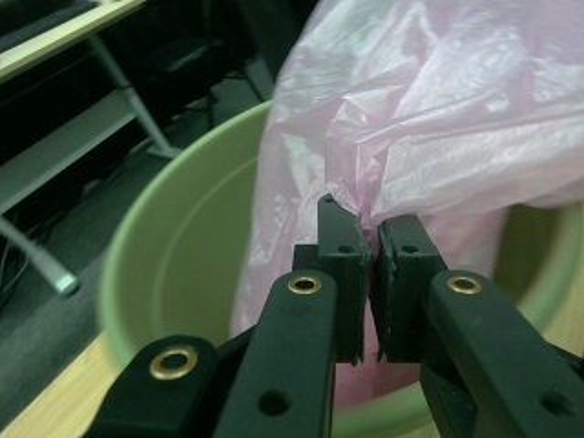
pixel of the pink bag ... (490, 110)
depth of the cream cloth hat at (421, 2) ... not in the image
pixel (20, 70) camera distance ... 49.5 inches
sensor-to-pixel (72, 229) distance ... 74.0 inches
